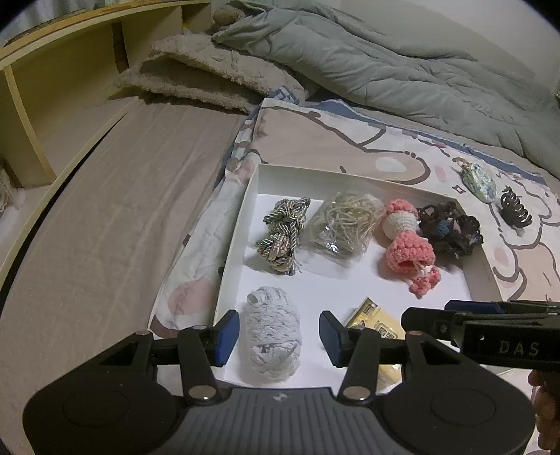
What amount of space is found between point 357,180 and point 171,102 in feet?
1.69

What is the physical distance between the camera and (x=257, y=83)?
49.3cm

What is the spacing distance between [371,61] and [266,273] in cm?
67.1

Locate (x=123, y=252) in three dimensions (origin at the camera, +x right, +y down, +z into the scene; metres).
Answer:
(-0.199, -0.005, 0.292)

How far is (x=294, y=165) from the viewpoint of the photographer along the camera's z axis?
15.74 inches

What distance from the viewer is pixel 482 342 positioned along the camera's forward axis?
0.09 m

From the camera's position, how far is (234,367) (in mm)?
220

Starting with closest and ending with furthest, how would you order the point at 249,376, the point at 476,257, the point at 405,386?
the point at 405,386 → the point at 249,376 → the point at 476,257

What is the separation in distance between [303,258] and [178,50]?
1.799ft

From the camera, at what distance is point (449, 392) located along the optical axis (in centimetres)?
5.3

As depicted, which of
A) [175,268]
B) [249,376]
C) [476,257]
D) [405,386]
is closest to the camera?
[405,386]

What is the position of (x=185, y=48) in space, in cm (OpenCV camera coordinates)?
(-21.5, -47.3, 42.8)

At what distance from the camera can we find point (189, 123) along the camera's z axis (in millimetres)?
486

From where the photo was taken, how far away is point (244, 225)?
11.48 inches

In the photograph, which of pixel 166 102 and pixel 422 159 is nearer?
pixel 422 159

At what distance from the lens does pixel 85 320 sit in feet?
0.77

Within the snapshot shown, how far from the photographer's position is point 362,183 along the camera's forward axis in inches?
13.25

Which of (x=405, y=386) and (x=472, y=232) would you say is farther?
(x=472, y=232)

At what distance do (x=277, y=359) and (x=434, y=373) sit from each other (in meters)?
0.15

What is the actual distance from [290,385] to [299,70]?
66.6 centimetres

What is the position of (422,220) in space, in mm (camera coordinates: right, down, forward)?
(187, -47, 306)

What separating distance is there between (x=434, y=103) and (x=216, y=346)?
0.82 meters

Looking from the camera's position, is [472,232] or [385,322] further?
[472,232]
